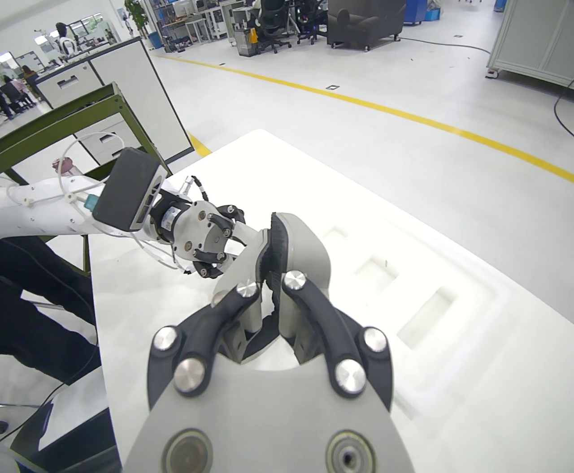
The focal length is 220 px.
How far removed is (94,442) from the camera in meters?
0.494

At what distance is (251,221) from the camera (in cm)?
46.7

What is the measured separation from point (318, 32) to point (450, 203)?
435.1 centimetres

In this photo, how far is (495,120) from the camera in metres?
1.511

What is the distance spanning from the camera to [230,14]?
386.8cm

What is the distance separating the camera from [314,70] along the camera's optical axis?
8.984 ft

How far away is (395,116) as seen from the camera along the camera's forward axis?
1753mm

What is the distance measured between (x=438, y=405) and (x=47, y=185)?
59.1 centimetres

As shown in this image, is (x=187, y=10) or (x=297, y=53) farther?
(x=187, y=10)

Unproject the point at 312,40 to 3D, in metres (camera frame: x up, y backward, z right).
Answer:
(3.464, -3.712, 0.618)

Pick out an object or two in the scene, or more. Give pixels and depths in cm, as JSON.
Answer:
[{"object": "white foam tray", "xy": [489, 287], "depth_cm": 26.7}]

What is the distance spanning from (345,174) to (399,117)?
86.9cm

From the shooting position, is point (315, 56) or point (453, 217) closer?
point (453, 217)

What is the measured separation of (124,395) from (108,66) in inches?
71.73

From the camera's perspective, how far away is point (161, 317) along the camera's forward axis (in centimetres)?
37.9

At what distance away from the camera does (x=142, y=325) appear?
375 mm

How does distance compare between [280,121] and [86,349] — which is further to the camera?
[280,121]

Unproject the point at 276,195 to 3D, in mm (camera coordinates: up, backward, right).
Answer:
(80, -496, -6)
